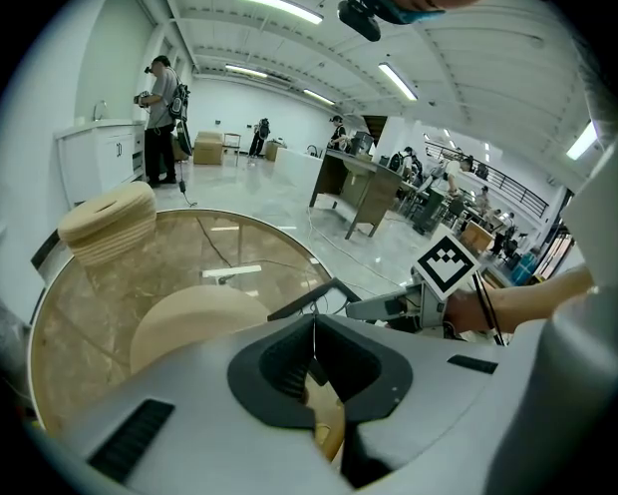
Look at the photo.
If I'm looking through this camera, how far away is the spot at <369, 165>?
Roughly 1.15 meters.

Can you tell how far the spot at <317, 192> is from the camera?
The spot at <317, 192> sits about 1.87 meters away.

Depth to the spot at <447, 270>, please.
Around 0.14 meters.

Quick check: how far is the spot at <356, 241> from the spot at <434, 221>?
About 3.05 meters apart.

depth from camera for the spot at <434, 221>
Maybe 3.05 meters.

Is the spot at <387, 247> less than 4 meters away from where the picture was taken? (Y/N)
Y

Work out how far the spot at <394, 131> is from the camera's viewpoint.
Depth: 3.56 meters.

